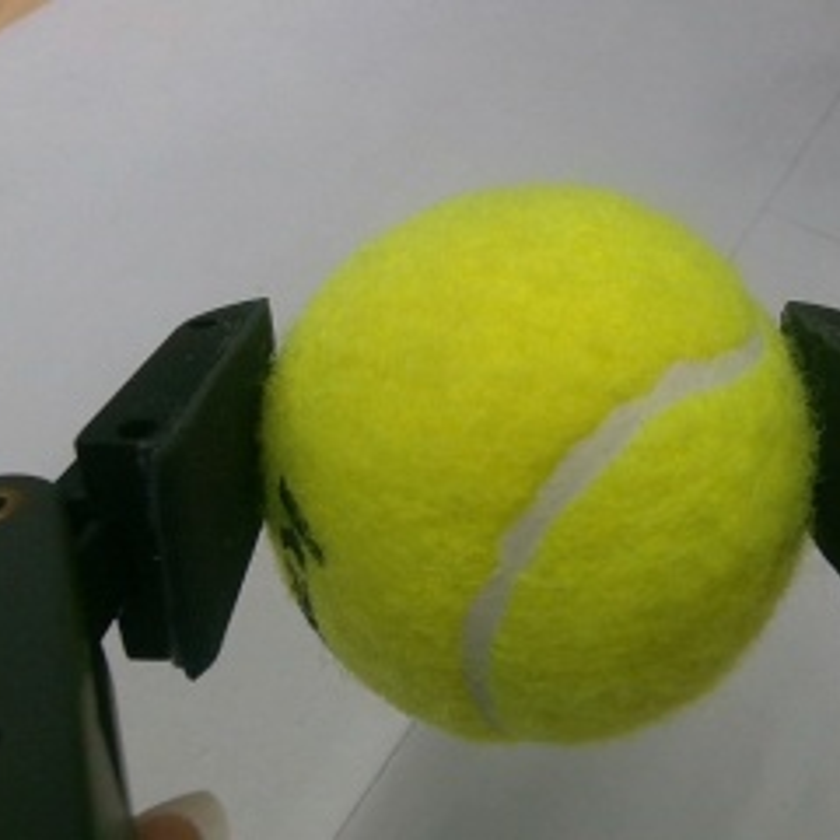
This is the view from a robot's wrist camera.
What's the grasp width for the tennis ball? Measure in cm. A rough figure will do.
Looks like 6 cm.
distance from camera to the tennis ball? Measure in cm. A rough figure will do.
Roughly 7 cm from the viewpoint.
